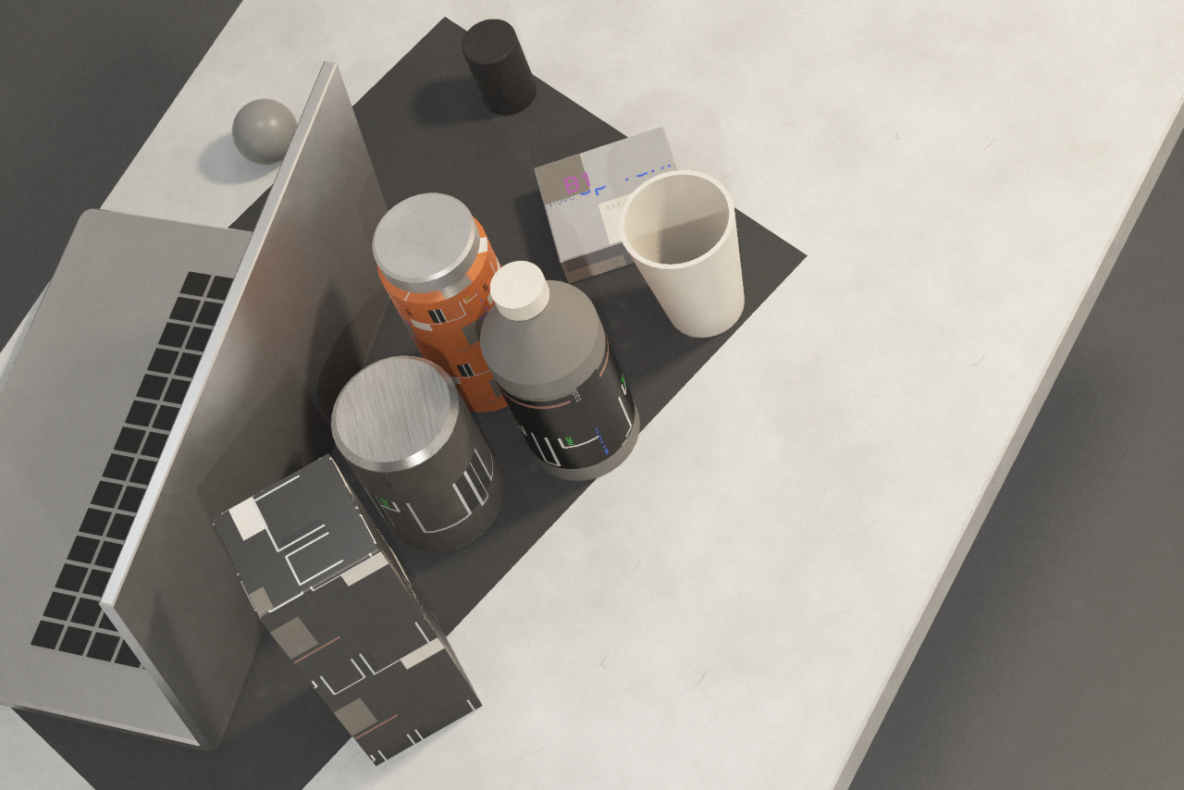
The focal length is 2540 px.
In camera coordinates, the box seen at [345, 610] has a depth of 1.29 m.
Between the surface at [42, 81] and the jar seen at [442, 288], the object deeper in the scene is the surface at [42, 81].
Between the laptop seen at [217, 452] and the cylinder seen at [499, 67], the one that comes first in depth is the laptop.
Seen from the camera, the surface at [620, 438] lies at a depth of 1.48 m.
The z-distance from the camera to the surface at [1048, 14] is 1.58 m.
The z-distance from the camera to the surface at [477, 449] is 1.44 m.
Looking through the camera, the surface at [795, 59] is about 1.61 m away.
